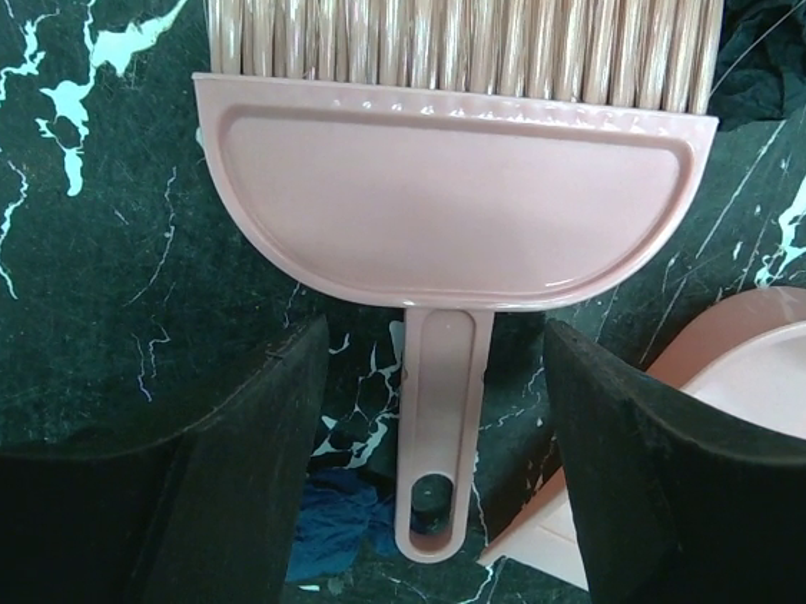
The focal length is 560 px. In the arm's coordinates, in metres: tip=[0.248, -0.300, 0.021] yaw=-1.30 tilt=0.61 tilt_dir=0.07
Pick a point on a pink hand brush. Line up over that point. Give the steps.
Pink hand brush: pixel (451, 205)
Where the gripper would land: (433, 333)
Error right in the image ≈ 0.004 m
Error up in the image ≈ 0.035 m
Image right, in the arm's axes = (cos(yaw), sin(yaw)) = (cos(-1.30), sin(-1.30)) = (0.267, -0.964)
Image up, in the arm's axes = (-sin(yaw), cos(yaw)) = (0.964, 0.267)
Move = error right × image right + error up × image up = 0.004 × (0.267, -0.964) + 0.035 × (0.964, 0.267) = (0.035, 0.005) m
Target = tip + move = (0.248, -0.300) + (0.035, 0.005) = (0.283, -0.295) m
Distance to move = √(0.035² + 0.005²) = 0.035 m
Lined up to begin with (within 0.02 m)? 0.035 ≥ 0.02, so no
